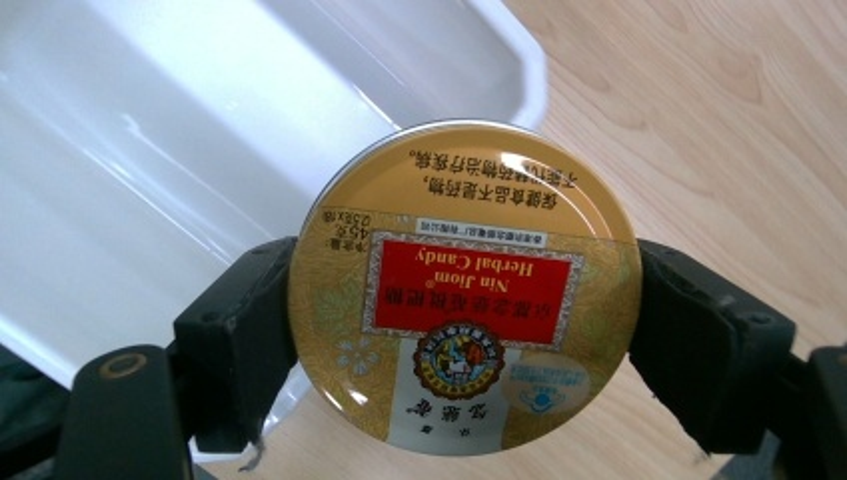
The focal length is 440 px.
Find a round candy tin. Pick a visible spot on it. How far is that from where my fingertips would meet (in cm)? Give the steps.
Where the fingertips would meet: at (457, 265), depth ≈ 11.2 cm
Round candy tin: at (466, 285), depth ≈ 8.2 cm
Ahead = object depth - fingertip depth = 8.2 - 11.2 = -3.0 cm
Right of the fingertips ≈ -0.1 cm
Down from the fingertips ≈ 0.2 cm
Straight-line distance = √(ahead² + right² + down²) = √((-3.0)² + (-0.1)² + 0.2²) = 3.0 cm
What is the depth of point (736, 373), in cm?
6.6
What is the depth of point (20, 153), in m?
0.24
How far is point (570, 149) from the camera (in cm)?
26.6
